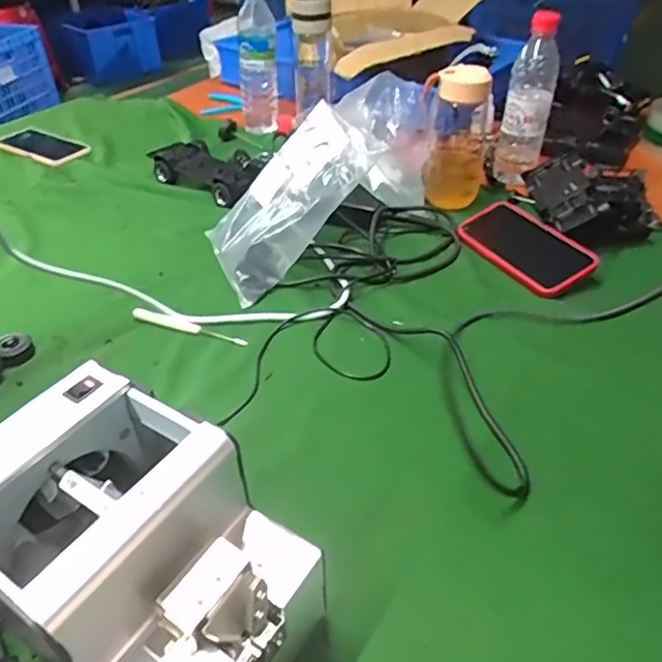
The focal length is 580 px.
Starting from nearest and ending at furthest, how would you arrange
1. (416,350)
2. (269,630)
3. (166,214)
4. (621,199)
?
(269,630) → (416,350) → (621,199) → (166,214)

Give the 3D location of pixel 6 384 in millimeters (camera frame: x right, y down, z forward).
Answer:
(-317, 52, 555)

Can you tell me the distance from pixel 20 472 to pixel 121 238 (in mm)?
518

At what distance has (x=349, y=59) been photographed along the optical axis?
3.285 ft

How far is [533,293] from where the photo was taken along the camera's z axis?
0.645 metres

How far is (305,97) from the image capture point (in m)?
1.061

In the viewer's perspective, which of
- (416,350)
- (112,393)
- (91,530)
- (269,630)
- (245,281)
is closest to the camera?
(91,530)

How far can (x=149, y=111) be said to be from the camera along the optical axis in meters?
1.099

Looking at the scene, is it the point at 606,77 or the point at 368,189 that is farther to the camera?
the point at 606,77

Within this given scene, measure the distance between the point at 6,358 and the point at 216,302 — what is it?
223mm

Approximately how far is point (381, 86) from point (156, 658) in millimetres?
792

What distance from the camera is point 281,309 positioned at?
646 mm

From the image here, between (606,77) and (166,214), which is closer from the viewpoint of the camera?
(166,214)

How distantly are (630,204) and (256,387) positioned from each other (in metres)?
0.519

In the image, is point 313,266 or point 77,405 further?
point 313,266

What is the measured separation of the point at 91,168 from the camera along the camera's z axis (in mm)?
919

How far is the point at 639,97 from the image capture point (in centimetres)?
105.4

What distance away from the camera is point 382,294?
0.647 m

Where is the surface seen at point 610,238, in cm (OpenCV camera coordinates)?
(34.9, -11.5, 73.2)

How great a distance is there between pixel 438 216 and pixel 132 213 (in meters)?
0.426

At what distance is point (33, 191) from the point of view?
0.863 metres

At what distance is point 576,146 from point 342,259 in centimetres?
52.0

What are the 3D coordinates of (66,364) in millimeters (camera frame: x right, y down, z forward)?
(-268, 34, 577)
